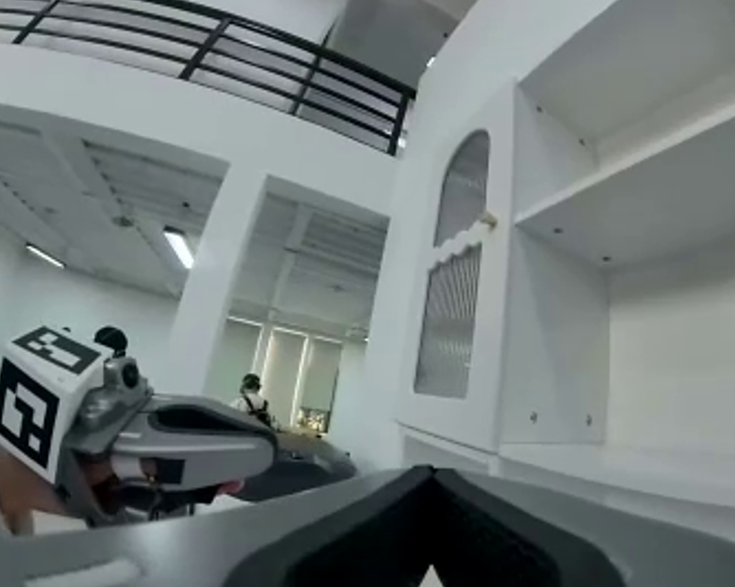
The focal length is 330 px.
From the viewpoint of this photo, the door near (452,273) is 57.4 centimeters away.
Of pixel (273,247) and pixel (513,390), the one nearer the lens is pixel (513,390).
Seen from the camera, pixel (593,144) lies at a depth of 57.8 centimeters.
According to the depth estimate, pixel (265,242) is 304.7 centimeters from the camera.
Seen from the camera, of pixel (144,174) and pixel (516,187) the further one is pixel (144,174).
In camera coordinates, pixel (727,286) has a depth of 29.1 centimeters.
